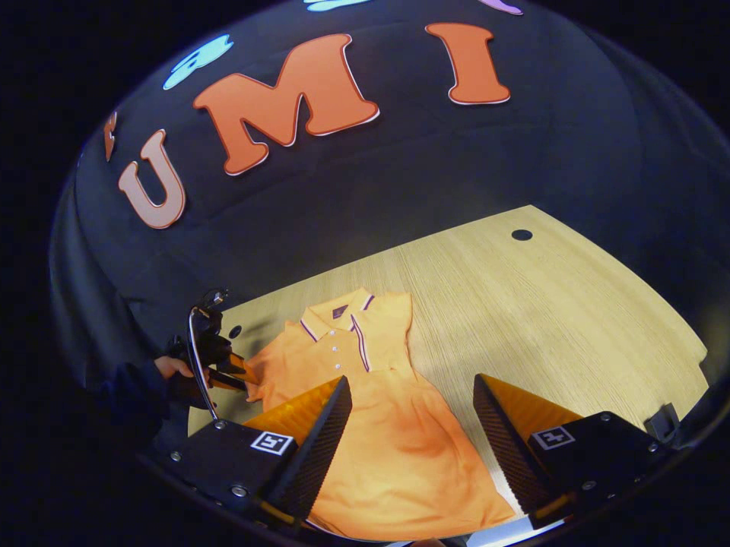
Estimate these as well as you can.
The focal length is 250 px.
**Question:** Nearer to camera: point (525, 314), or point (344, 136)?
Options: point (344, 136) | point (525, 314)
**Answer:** point (525, 314)

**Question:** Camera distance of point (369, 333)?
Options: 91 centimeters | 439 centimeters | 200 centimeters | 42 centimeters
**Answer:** 42 centimeters

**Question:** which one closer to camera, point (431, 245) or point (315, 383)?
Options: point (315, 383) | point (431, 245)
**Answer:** point (315, 383)

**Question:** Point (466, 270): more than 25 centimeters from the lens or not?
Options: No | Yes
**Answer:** Yes

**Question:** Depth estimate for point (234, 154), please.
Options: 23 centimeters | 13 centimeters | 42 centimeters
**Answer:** 42 centimeters

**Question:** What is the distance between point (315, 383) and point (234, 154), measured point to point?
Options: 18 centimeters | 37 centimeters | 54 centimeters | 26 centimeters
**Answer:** 54 centimeters

